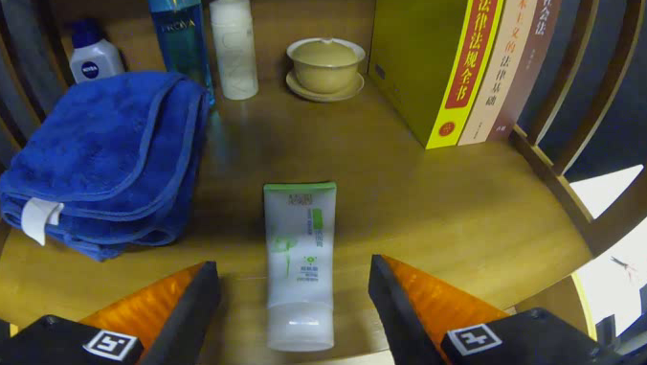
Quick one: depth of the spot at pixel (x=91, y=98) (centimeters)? 20.2 cm.
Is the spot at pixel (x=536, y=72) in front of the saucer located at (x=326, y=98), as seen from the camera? Yes.
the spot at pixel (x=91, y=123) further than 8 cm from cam Yes.
